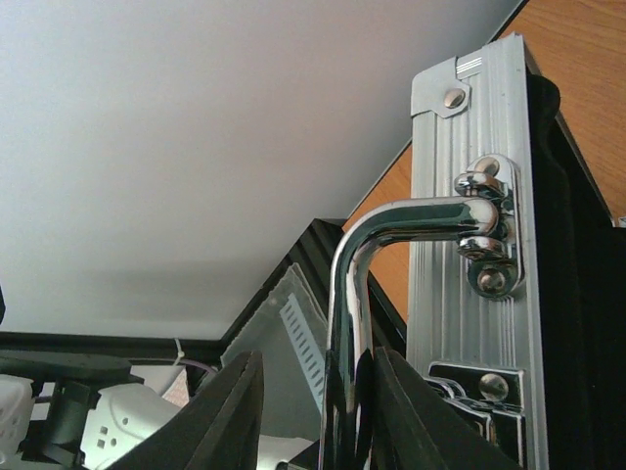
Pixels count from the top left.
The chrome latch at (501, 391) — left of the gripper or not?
nope
